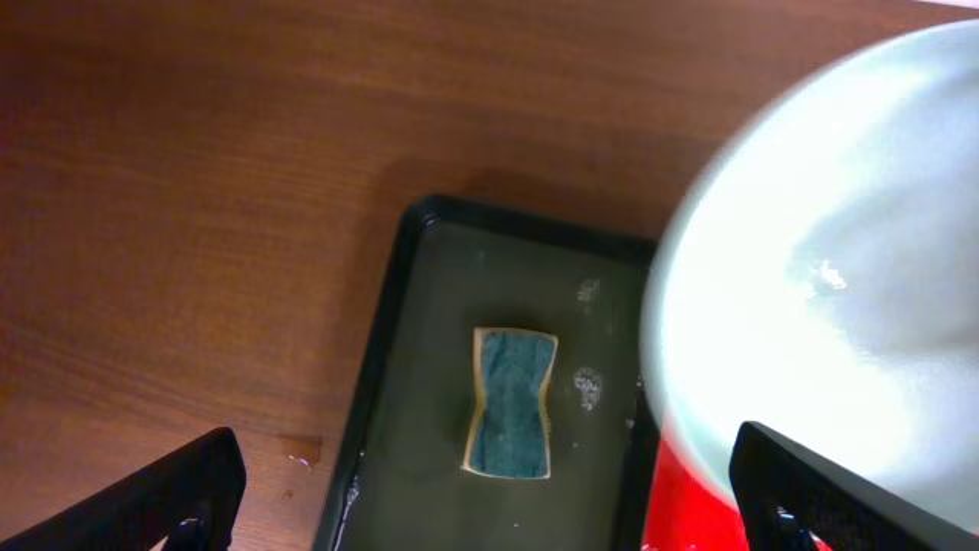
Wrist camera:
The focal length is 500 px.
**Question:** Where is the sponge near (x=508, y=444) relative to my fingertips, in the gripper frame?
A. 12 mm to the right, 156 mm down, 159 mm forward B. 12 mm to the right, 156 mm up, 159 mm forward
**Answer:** A. 12 mm to the right, 156 mm down, 159 mm forward

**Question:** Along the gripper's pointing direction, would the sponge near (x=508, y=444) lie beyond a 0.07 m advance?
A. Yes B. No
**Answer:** A. Yes

